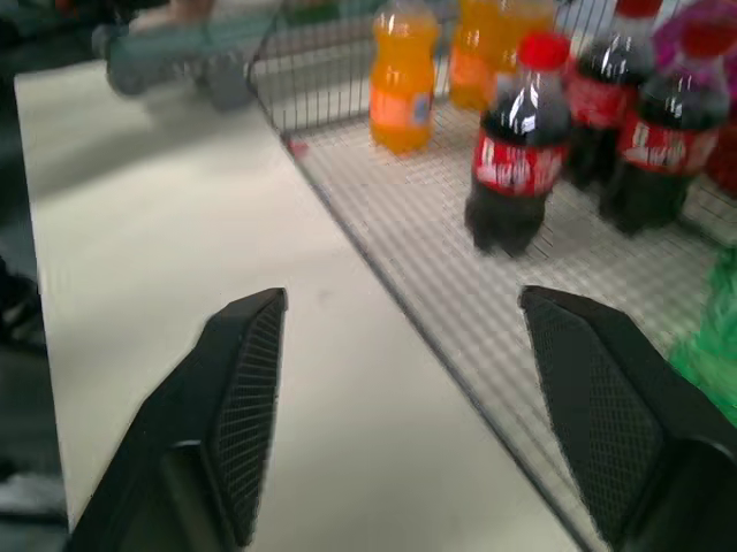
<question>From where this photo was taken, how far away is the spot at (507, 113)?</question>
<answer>29.3 centimetres.</answer>
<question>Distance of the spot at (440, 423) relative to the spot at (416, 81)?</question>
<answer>30.8 centimetres.</answer>
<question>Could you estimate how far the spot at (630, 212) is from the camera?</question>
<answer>36.4 centimetres.</answer>
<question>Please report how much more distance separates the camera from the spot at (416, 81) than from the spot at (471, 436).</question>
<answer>15.9 centimetres.</answer>
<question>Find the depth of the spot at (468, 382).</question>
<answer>28.8 centimetres.</answer>
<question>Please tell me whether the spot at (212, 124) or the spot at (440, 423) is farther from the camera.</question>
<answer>The spot at (212, 124).</answer>
